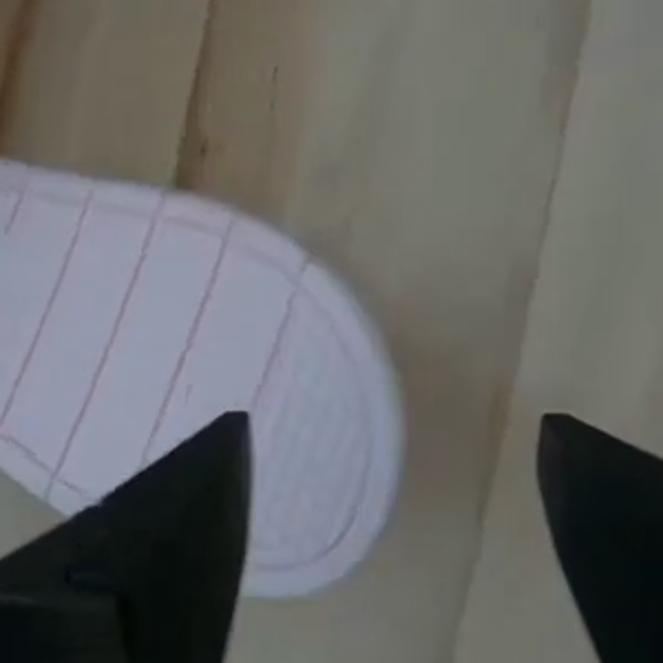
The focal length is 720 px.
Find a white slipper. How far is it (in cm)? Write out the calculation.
Location: (85, 312)
Edges: (34, 491), (166, 192)
Apparent size = √((166 - 34)² + (491 - 192)²) = 327 px
Actual size ≈ 9.3 cm
Depth = focal length · actual size / apparent size = 720 · 9.3 / 327 = 20.5 cm
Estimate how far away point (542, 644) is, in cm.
24.4
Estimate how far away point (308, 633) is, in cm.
25.5
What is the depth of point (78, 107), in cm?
27.7
